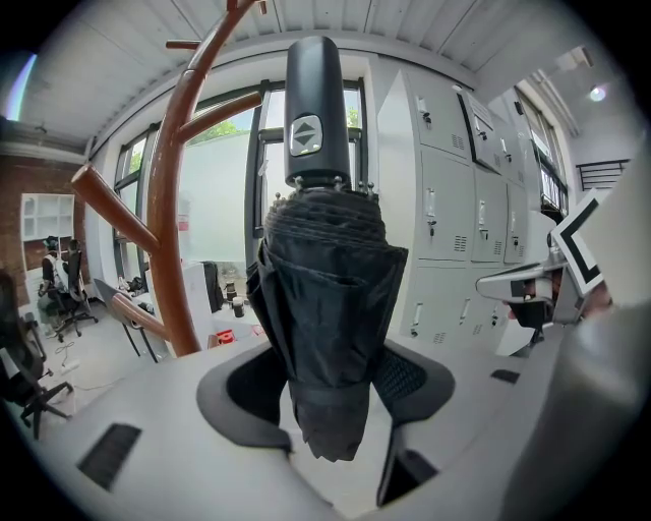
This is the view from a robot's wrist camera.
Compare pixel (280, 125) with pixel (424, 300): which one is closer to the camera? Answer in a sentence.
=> I'd say pixel (424, 300).
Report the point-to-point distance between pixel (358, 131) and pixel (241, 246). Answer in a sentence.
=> They're about 138.4 centimeters apart.
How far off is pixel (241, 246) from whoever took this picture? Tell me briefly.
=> Somewhere near 124.1 centimeters.
